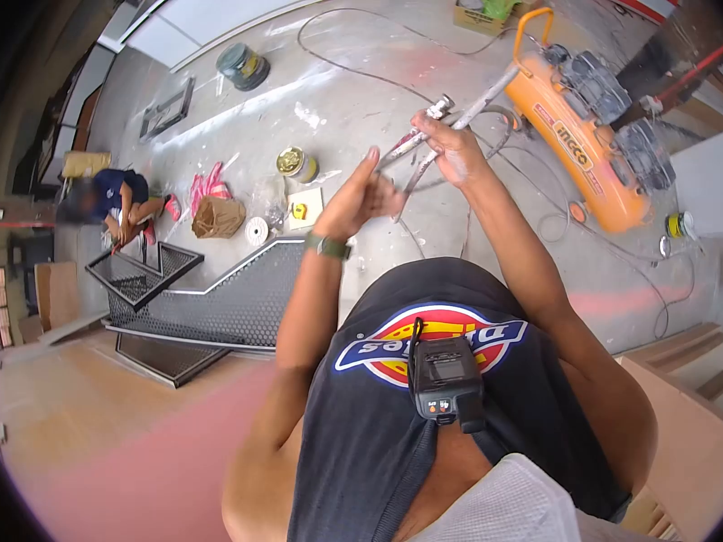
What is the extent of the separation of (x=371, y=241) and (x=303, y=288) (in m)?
1.138

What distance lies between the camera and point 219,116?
5.400 ft

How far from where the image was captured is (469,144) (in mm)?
321

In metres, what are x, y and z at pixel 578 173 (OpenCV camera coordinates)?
(1.001, -0.458, 0.942)

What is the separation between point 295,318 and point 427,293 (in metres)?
0.191

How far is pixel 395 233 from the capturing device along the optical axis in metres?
1.468

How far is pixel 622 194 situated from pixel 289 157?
167.4cm

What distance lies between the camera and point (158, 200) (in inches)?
64.90

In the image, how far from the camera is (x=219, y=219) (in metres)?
1.424

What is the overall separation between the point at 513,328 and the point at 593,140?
116.4 centimetres

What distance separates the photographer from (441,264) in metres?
0.411

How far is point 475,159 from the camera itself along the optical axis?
0.328m

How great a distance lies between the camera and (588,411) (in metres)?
0.148

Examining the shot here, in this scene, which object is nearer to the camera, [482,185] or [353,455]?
[353,455]

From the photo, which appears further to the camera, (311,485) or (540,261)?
(540,261)

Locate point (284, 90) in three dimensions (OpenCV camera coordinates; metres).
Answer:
(-0.545, -1.220, 1.544)

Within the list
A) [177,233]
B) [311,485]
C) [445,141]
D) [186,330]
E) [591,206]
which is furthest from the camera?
[177,233]

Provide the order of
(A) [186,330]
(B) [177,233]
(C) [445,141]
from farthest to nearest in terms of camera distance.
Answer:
(B) [177,233] > (A) [186,330] > (C) [445,141]

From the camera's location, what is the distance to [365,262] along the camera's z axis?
1.516 m

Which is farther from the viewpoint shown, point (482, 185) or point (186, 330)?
point (186, 330)

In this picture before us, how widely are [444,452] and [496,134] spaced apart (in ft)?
5.382

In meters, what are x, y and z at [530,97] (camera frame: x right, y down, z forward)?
(0.798, -0.847, 0.958)

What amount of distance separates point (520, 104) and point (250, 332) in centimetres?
197.4
